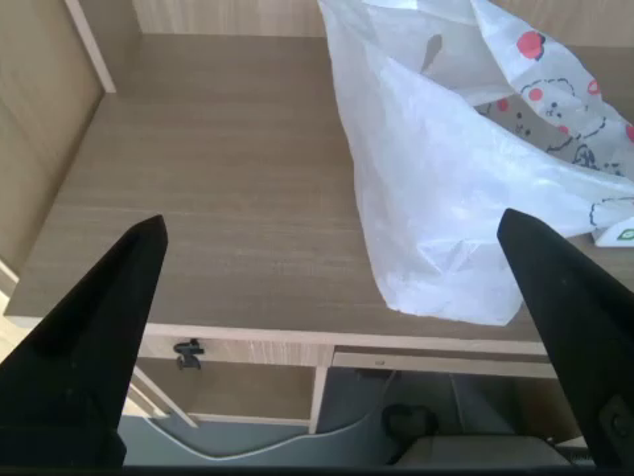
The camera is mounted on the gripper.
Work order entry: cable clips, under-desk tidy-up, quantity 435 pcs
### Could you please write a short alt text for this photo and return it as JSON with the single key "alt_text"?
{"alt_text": "Two dark gripper fingers reaching over a wooden desk with a crumpled, patterned bag on it"}

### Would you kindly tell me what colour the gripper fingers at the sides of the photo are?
The gripper fingers are black.

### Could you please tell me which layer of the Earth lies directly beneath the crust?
The mantle

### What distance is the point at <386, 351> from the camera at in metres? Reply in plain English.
Roughly 0.497 m from the viewpoint.

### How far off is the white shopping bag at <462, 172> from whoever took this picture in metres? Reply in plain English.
The white shopping bag at <462, 172> sits about 0.295 m away.

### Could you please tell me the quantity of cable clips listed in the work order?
435 pcs

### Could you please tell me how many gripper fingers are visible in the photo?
There are two gripper fingers visible.

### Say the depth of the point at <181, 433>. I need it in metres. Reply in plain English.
I'd estimate 0.987 m.

